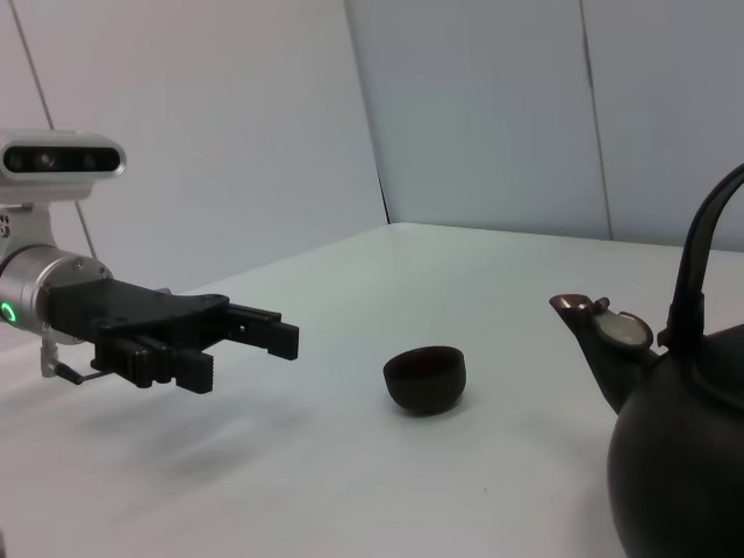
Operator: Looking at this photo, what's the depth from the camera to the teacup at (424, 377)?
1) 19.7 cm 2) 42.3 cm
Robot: 2
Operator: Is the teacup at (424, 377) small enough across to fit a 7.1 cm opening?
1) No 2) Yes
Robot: 2
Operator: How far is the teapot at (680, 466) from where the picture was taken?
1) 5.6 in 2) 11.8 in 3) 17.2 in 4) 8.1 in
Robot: 4
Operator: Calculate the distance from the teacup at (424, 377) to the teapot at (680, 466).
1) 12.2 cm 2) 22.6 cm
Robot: 2
